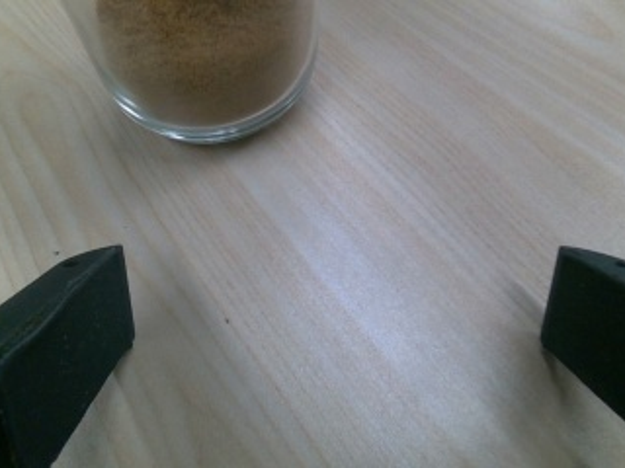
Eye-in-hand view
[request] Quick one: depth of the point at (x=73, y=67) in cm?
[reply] I'd say 17.6 centimetres.
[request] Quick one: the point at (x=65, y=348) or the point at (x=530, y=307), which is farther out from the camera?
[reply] The point at (x=530, y=307), it's more distant.
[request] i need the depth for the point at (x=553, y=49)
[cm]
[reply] Depth: 19.3 centimetres.
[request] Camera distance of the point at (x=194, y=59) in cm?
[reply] Estimated at 12.6 centimetres.
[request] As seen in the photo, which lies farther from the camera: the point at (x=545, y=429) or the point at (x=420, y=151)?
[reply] The point at (x=420, y=151), by depth.
